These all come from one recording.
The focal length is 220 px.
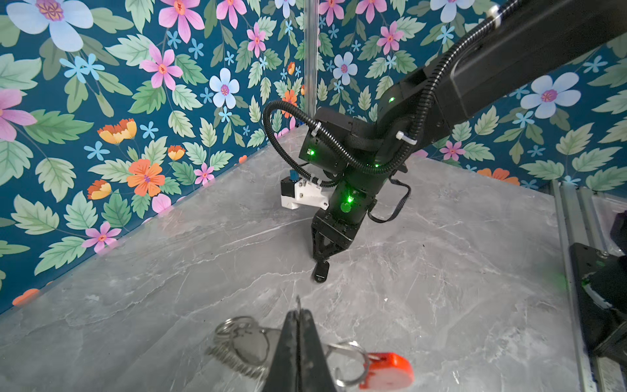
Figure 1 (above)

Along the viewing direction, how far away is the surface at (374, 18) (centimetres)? 59.7 centimetres
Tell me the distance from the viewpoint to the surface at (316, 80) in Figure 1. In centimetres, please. 79.2 centimetres
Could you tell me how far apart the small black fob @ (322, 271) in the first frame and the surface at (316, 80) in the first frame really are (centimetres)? 66.1 centimetres
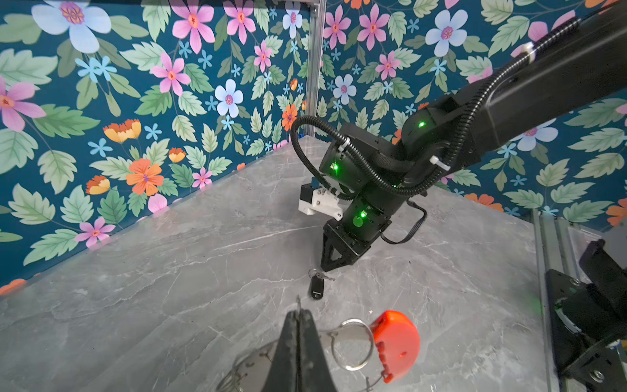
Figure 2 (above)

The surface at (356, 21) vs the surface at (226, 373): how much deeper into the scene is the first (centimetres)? 34.6 centimetres
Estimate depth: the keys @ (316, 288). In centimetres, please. 38.2 centimetres
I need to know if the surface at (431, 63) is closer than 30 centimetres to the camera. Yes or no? No
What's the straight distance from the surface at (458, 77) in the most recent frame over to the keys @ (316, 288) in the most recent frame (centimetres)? 60.0 centimetres
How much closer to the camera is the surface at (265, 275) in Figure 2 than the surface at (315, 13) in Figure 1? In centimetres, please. 26.7 centimetres
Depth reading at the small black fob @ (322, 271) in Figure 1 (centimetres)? 38.0 centimetres
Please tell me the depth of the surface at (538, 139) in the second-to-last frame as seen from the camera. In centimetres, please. 53.1 centimetres
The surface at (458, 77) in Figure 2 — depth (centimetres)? 55.8 centimetres
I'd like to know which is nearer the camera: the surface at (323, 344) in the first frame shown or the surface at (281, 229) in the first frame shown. The surface at (323, 344) in the first frame shown
